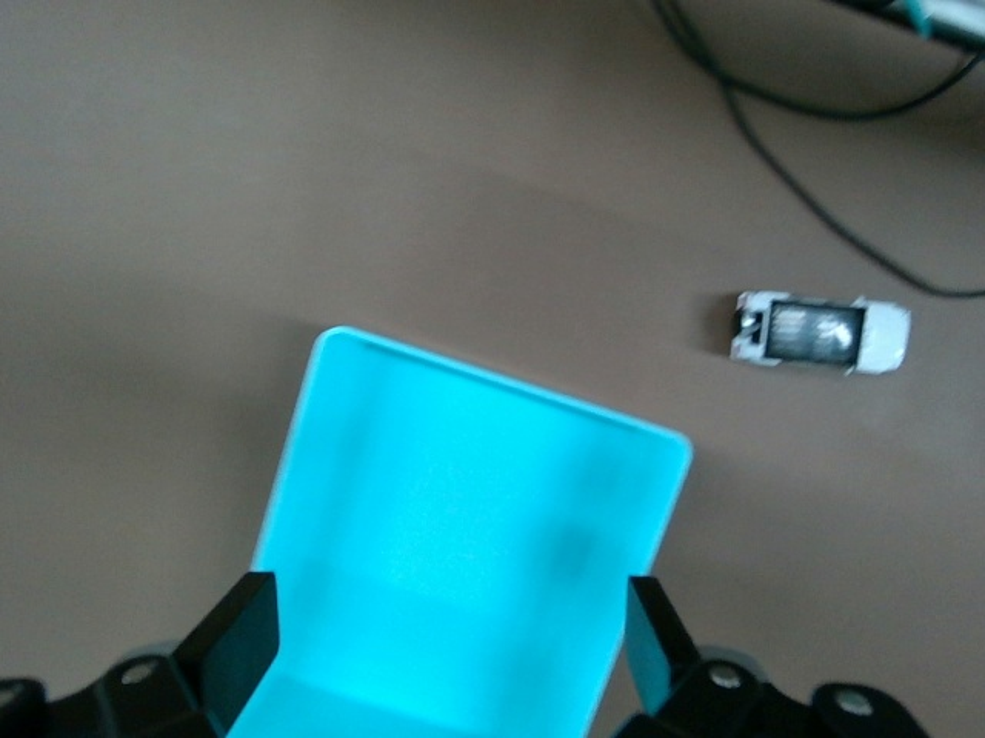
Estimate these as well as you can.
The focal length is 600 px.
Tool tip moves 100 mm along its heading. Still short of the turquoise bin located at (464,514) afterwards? Yes.
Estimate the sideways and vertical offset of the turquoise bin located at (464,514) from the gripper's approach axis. Left by 12 mm / down by 85 mm.
